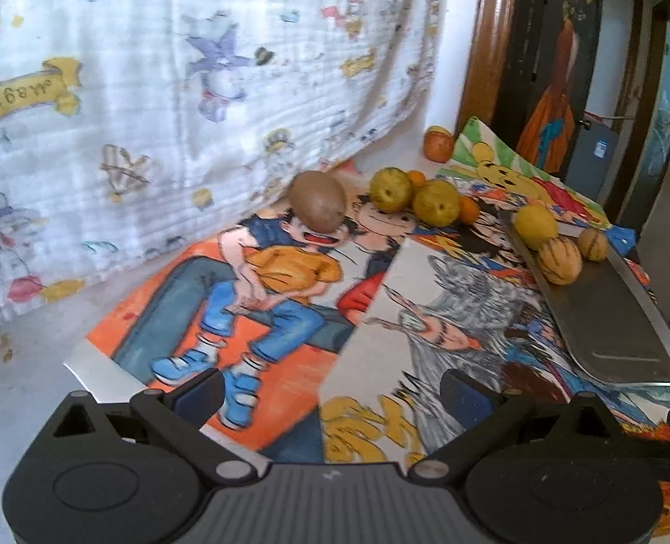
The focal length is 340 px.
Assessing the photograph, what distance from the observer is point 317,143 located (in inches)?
12.50

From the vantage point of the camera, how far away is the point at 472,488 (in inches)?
1.93

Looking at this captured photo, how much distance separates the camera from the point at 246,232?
29.7 centimetres

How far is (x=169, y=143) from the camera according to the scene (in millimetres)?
173

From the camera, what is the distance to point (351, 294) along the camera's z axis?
0.26 m

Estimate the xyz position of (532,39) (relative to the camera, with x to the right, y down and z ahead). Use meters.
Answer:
(0.555, -0.667, 0.663)

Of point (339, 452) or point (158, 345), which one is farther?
point (158, 345)

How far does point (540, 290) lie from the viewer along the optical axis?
0.983 feet

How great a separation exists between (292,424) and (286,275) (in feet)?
0.43

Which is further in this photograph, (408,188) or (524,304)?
(408,188)

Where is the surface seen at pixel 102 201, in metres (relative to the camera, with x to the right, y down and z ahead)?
(-0.127, -0.041, 0.151)

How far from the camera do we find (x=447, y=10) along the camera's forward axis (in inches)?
20.97

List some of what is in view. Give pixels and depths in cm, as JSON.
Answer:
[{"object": "white cartoon-print cloth", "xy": [171, 88], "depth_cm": 15.6}, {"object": "red-orange fruit", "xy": [438, 144], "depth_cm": 58.8}, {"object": "dark metal tray", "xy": [611, 320], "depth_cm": 27.3}, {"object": "brown kiwi-like fruit", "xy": [319, 200], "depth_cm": 30.4}]

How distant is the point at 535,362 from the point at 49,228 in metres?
0.32

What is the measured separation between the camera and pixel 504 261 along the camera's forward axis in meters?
0.34

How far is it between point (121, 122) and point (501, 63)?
71.3 centimetres

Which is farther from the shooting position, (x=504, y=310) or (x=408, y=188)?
(x=408, y=188)

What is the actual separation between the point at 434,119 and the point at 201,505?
78.5cm
